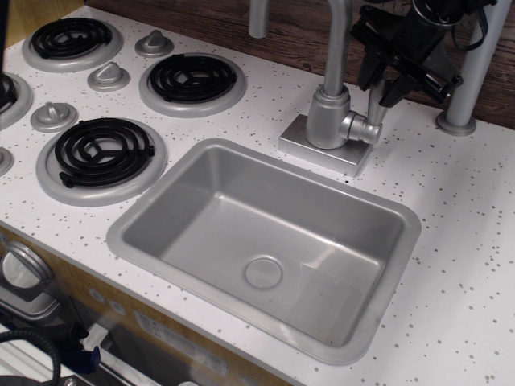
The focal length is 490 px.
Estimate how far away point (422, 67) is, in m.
0.408
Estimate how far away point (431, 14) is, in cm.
35.5
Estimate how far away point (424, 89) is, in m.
0.418
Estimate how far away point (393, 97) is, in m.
0.436
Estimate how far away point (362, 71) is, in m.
0.441
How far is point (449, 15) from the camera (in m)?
0.354
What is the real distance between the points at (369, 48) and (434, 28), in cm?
6.3
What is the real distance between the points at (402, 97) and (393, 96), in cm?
1.0
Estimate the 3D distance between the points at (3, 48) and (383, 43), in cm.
34.6
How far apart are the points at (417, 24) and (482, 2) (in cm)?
4.7
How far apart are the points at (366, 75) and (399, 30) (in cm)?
6.0
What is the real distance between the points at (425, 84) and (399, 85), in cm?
2.1
